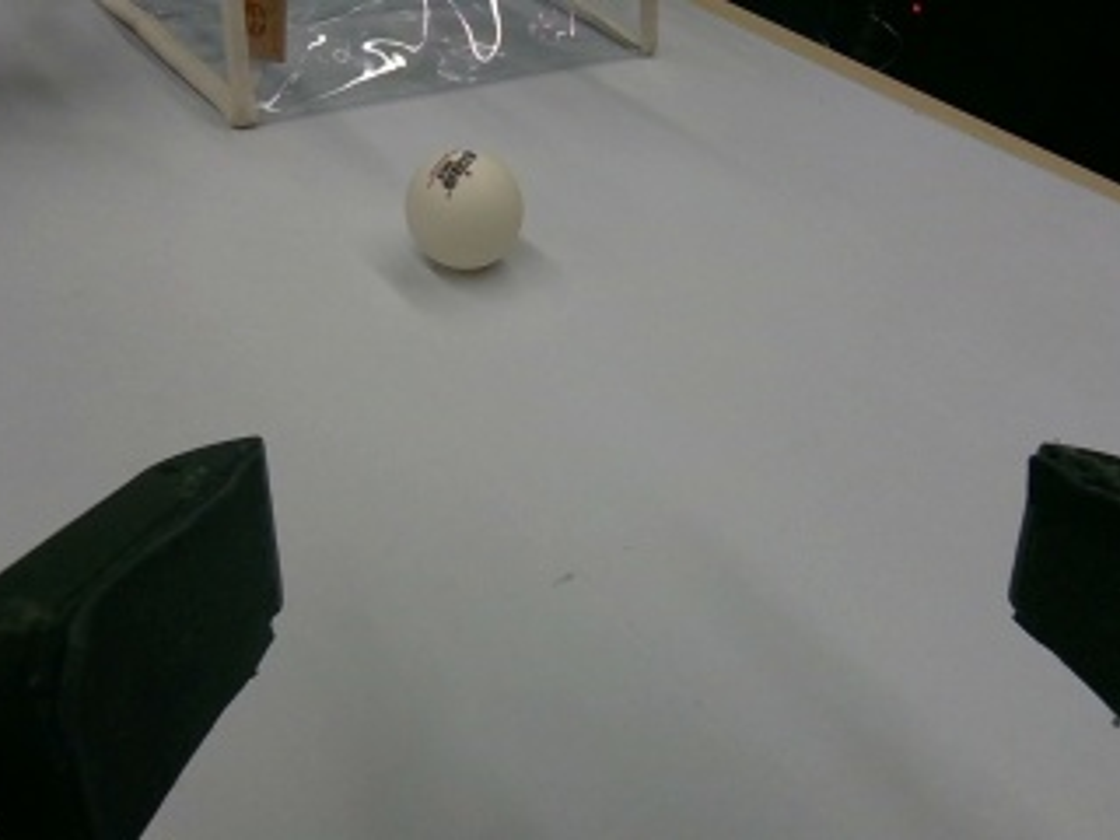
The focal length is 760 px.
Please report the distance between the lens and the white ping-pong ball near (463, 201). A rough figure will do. about 10in
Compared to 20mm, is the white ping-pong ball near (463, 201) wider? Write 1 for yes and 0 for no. 1
